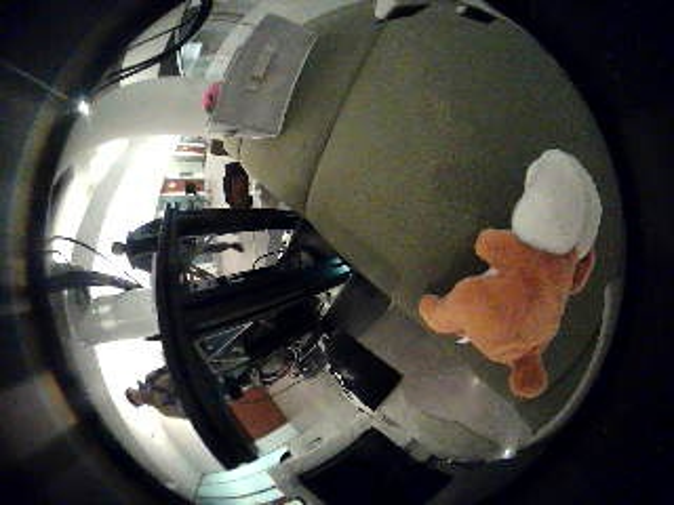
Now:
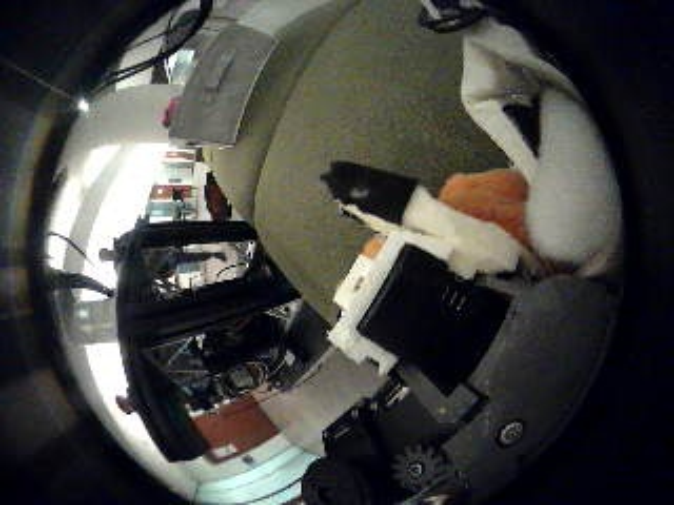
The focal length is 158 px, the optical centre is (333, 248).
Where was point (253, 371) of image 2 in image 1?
[288, 356]
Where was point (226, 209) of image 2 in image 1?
[246, 201]
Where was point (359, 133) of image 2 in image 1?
[431, 140]
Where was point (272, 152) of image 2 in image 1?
[332, 144]
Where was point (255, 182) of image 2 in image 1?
[309, 171]
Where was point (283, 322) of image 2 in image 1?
[319, 308]
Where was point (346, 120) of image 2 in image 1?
[417, 127]
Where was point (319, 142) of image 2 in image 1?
[390, 140]
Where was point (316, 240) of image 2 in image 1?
[390, 224]
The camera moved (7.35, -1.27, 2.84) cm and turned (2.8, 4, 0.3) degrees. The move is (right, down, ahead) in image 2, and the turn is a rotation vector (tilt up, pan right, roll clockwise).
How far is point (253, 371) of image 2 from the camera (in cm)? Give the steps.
Match in image 1: (288, 356)
Lens distortion: too large to triangulate
Depth ≈ 42.0 cm
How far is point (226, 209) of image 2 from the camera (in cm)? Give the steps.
Match in image 1: (246, 201)
Lens distortion: too large to triangulate
Depth ≈ 116.6 cm
